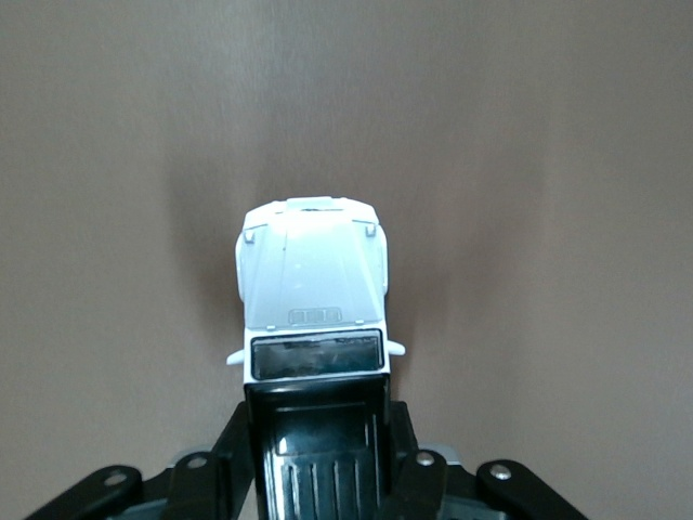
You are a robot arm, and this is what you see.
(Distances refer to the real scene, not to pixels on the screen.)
Determine the distance from the point at x=628, y=125 to the point at x=524, y=385. Answer in a sentence.
Answer: From the point at x=628, y=125 to the point at x=524, y=385 it is 11.4 centimeters.
Which one is closer up, the point at x=609, y=429 or the point at x=340, y=436? Answer in a sentence.
Answer: The point at x=609, y=429 and the point at x=340, y=436 differ in depth, and the closer of them is the point at x=340, y=436.
Note to self: check how much farther the point at x=524, y=385 is from the camera than the point at x=362, y=353. Answer in a sentence.
Answer: Along the depth axis, the point at x=524, y=385 lies beyond the point at x=362, y=353 by 4.8 centimeters.
Looking at this photo, what's the depth of the point at x=628, y=125? Answer in a sentence.
Answer: Relative to the camera, the point at x=628, y=125 sits at a depth of 16.4 centimeters.
Estimate how far from the lens the point at x=467, y=241 is. Answer in a sentence.
Answer: Looking through the camera, the point at x=467, y=241 is about 16.8 centimeters away.
How far is the point at x=240, y=74 from where the picture was taken? Answer in a sentence.
Answer: Relative to the camera, the point at x=240, y=74 sits at a depth of 15.0 centimeters.
